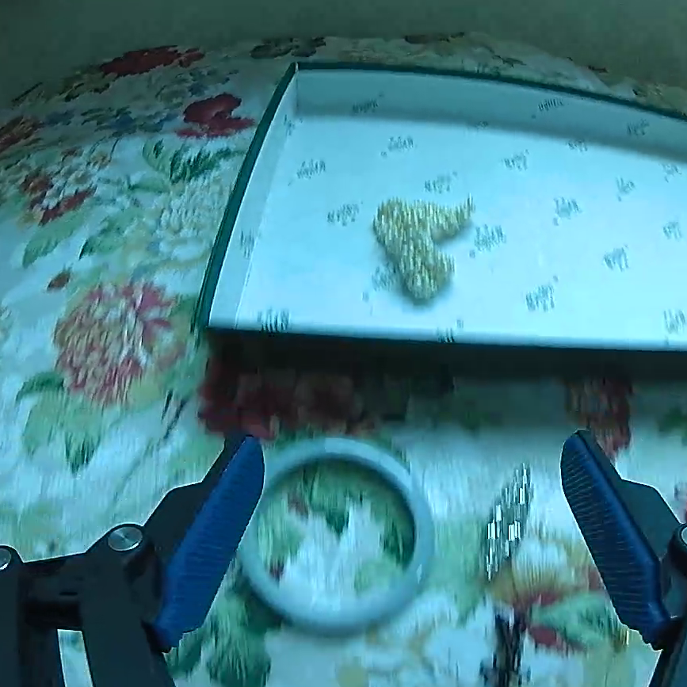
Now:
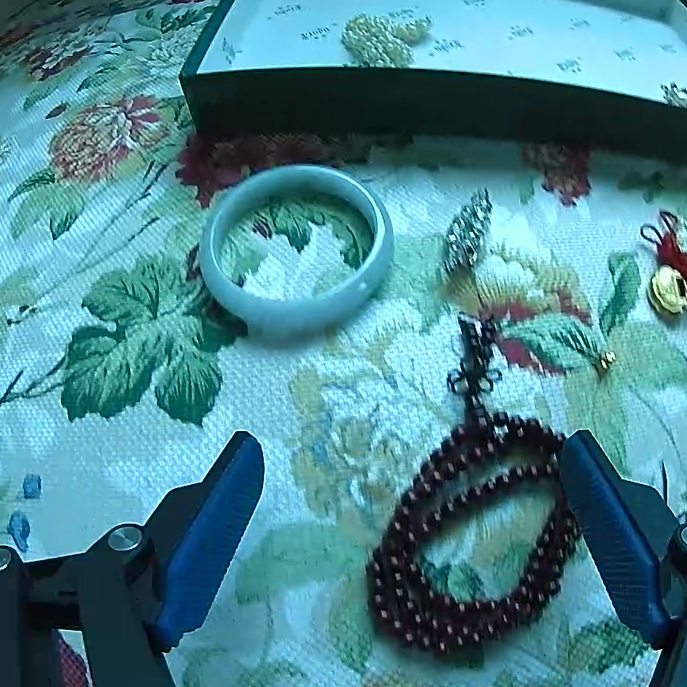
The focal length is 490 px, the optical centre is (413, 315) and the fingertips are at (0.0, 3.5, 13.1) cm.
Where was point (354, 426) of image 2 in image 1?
out of view
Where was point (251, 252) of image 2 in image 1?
[289, 534]
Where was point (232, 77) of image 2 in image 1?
[262, 335]
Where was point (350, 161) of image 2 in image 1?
[387, 418]
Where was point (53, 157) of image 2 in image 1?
[59, 354]
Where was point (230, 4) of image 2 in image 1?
[248, 175]
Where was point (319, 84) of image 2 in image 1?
[355, 346]
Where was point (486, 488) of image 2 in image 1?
out of view
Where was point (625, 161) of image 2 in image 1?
[667, 392]
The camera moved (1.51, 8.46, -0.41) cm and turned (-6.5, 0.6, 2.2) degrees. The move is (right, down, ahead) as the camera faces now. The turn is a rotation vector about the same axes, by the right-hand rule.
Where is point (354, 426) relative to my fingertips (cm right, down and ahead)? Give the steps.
Match in image 1: out of view, so can't triangulate
Depth ≈ 14.3 cm
Right of the camera = (x - centre x) * depth / focal length = (354 - 413) * 14.3 / 490 = -1.7 cm
Down from the camera = (y - centre y) * depth / focal length = (426 - 315) * 14.3 / 490 = 3.2 cm
From the fingertips = (right, down, depth) - fingertips = (-1.7, 3.2, 14.3) - (0.0, 3.5, 13.1) = (-1.7, -0.3, 1.2) cm
Would the fingertips close on that exact spot? maybe
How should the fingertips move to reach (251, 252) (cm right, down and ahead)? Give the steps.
Match in image 1: (289, 534)
Lens distortion: too large to triangulate
Depth ≈ 17.1 cm
Right of the camera ≈ -5.9 cm
Down from the camera ≈ -2.3 cm
From the fingertips = (right, down, depth) - fingertips = (-5.9, -2.3, 17.1) - (0.0, 3.5, 13.1) = (-5.9, -5.8, 4.0) cm
Would the fingertips close on that exact spot? no
